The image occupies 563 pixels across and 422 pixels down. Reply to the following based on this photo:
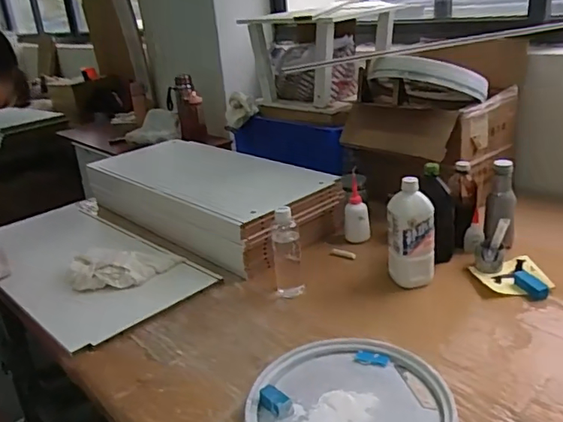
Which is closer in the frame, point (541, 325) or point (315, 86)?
point (541, 325)

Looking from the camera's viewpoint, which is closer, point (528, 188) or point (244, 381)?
point (244, 381)

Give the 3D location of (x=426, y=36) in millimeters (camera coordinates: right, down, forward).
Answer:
(474, -569, 1707)

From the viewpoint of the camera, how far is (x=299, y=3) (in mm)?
2327

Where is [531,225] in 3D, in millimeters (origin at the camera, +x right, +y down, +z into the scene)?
(737, 43, 1542)

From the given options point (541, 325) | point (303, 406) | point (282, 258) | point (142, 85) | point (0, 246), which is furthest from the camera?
point (142, 85)

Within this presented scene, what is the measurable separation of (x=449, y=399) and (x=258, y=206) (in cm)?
88.0

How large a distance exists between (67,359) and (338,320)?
1.696 feet

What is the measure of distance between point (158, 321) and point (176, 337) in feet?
0.29

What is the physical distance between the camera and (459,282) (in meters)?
1.10

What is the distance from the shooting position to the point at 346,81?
167.2cm

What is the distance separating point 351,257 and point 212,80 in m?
1.23

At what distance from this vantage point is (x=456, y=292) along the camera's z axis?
107.6 centimetres

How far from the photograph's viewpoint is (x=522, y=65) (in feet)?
4.94

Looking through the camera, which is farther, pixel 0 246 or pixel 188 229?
pixel 188 229

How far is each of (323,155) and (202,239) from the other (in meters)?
0.50

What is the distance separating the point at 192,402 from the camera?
85.0 cm

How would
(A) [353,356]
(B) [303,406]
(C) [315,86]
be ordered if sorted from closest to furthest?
(B) [303,406]
(A) [353,356]
(C) [315,86]

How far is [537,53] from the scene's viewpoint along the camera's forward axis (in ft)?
4.84

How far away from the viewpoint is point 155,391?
87.5cm

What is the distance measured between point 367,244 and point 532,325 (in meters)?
0.45

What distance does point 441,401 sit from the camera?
0.76 meters

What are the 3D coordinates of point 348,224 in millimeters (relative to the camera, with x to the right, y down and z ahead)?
(170, 33, 1326)
